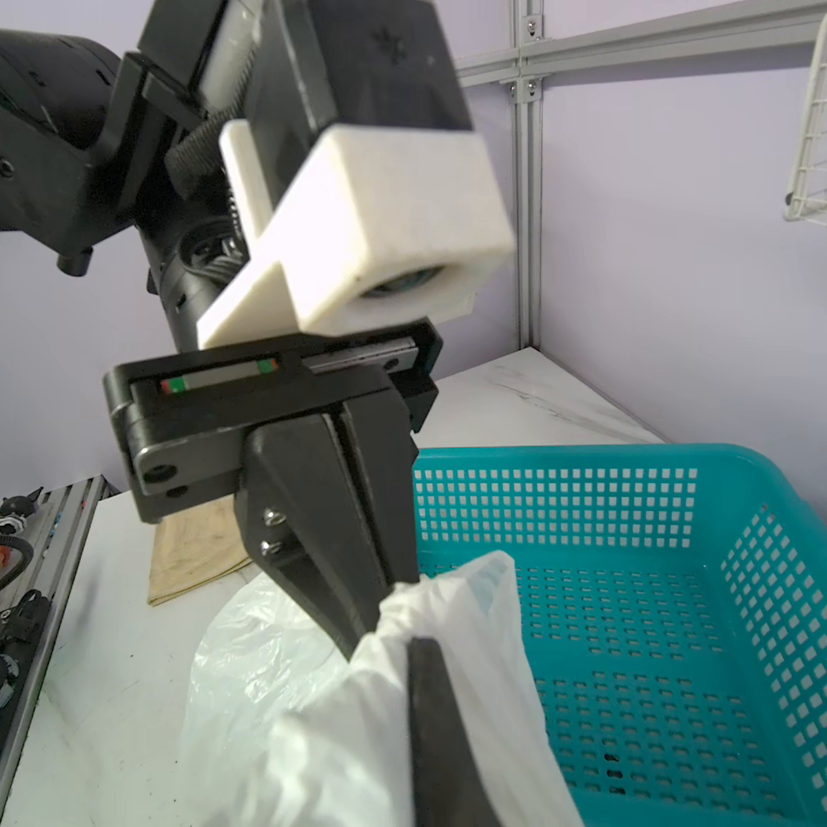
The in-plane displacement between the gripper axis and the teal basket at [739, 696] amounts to 24.8cm right and 24.6cm down.
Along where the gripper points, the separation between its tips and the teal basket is 14.7cm.
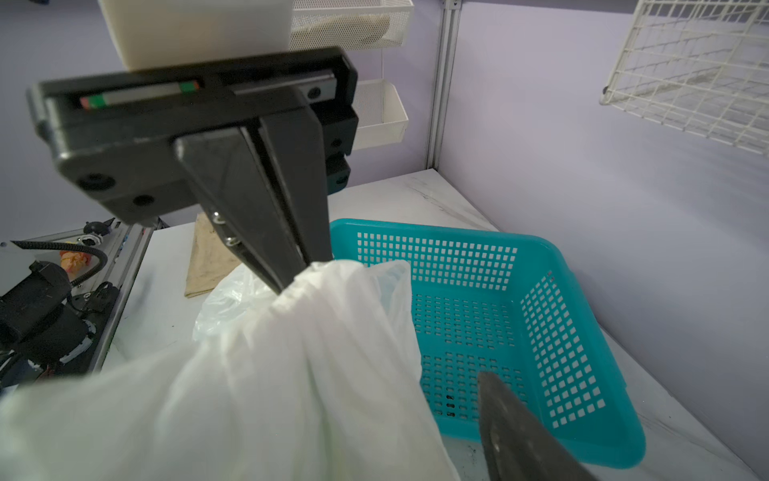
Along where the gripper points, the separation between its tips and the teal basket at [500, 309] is 27.3cm.
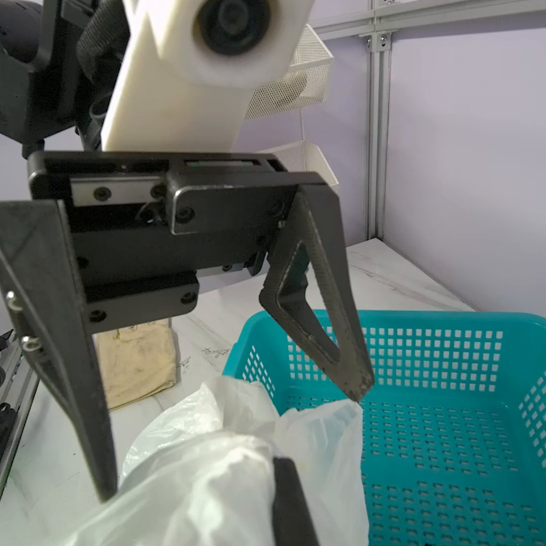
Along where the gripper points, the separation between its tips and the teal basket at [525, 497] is 14.7cm.
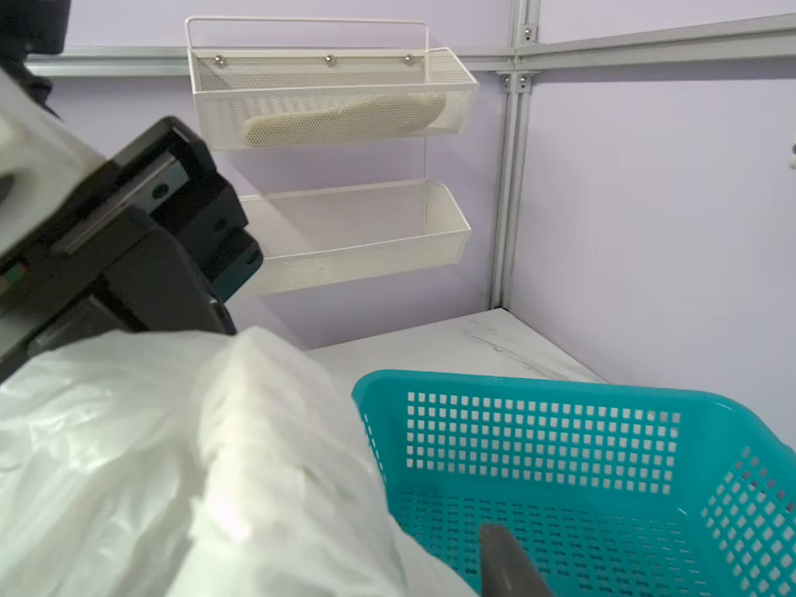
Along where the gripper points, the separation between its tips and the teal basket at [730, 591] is 14.9cm.
